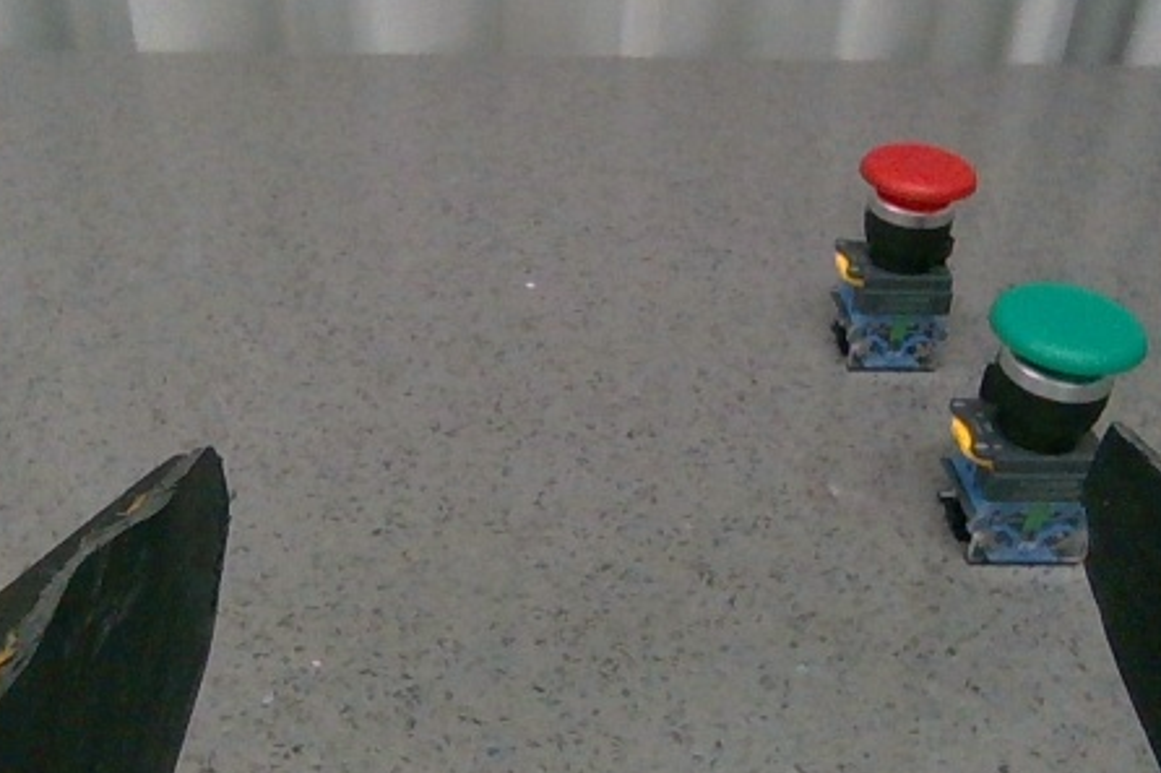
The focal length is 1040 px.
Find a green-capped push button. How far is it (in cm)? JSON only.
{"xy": [1060, 329], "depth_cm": 26.1}
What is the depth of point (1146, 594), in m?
0.090
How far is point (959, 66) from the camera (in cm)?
68.3
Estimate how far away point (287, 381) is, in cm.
36.4
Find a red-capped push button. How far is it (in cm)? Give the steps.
Pixel: (917, 175)
Endpoints: (865, 178), (974, 178)
Apparent span = 974 − 865 = 109 px
Physical span ≈ 3.5 cm
Depth = focal length × physical span / apparent span = 1040 × 3.5 / 109 = 33.4 cm
